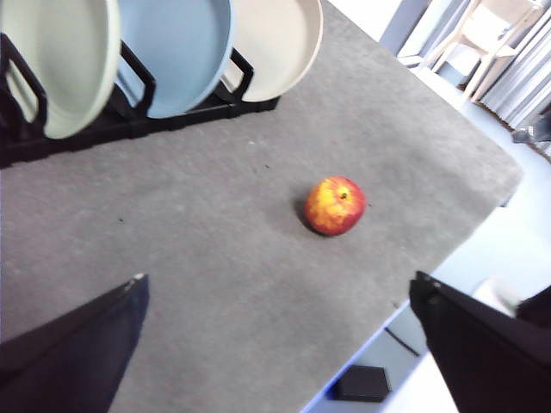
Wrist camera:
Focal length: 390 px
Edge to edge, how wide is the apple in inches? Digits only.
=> 3.1
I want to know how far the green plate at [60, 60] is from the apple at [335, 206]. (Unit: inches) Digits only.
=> 13.4
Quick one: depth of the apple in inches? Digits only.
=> 18.3
